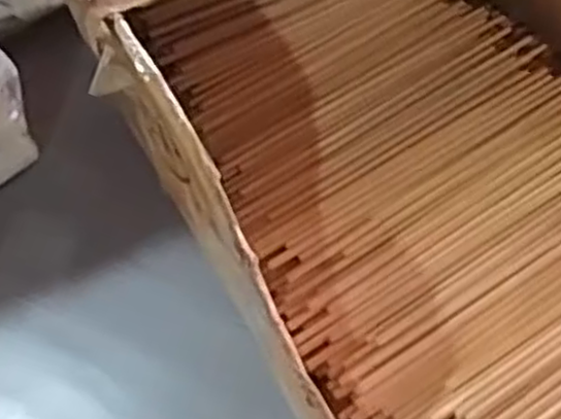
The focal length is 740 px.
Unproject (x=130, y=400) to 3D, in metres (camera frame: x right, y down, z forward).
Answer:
(-0.092, 0.121, 0.525)

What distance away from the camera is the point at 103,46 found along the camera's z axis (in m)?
0.410

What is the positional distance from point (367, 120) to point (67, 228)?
24.5 centimetres

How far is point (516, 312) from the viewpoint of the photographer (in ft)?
1.419

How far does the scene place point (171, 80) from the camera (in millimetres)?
552

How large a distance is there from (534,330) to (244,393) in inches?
7.25

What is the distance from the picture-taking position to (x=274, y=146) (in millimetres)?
531

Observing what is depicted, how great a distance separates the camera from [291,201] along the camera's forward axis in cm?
49.3

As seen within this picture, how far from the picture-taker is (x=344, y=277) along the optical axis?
1.506 ft

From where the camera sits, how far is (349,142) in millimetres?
514

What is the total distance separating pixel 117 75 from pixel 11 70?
0.863ft

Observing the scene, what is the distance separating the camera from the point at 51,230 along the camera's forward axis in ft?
2.012

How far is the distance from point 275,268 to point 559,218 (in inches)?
7.14

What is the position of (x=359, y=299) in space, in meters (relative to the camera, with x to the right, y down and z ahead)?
(0.049, 0.053, 0.455)

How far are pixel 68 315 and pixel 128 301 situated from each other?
0.044 meters

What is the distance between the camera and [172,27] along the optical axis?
1.850ft

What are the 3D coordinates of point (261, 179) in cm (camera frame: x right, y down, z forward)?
(-1.1, -2.1, 51.2)
